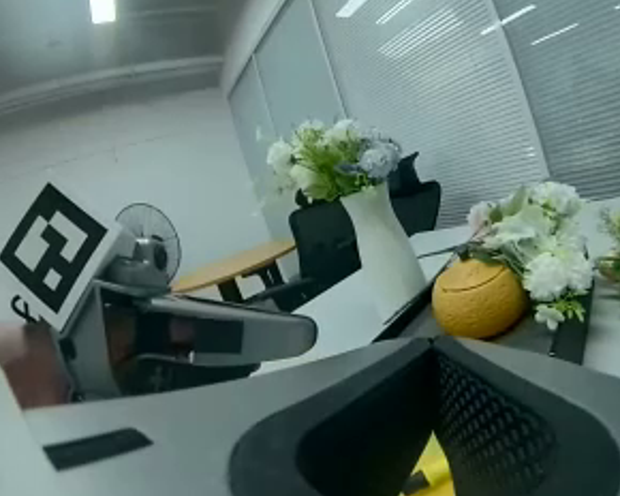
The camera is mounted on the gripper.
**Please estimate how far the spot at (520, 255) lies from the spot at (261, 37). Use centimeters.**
~293.2 cm

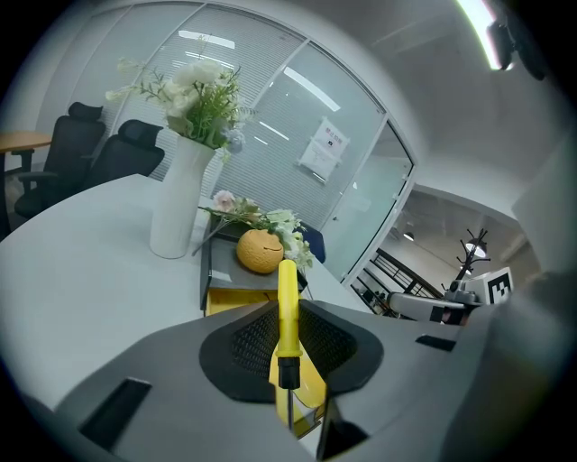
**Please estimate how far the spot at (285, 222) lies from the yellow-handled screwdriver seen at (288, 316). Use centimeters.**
~23.2 cm

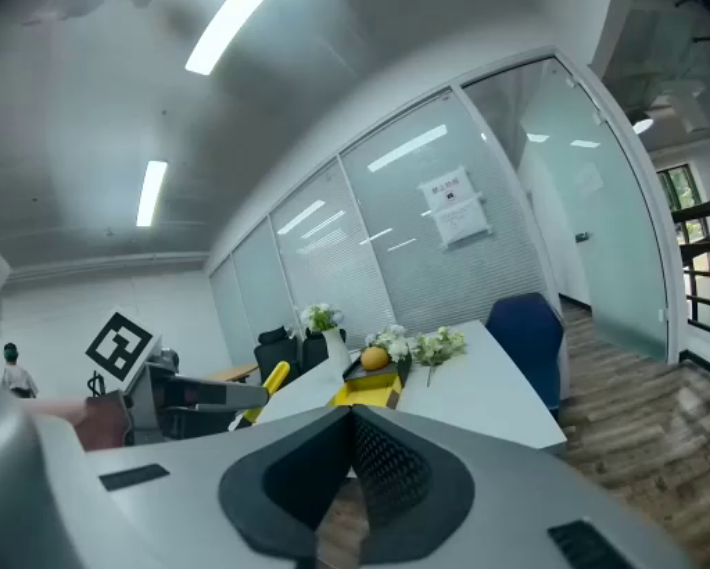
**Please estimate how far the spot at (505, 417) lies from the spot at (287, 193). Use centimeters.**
~244.9 cm

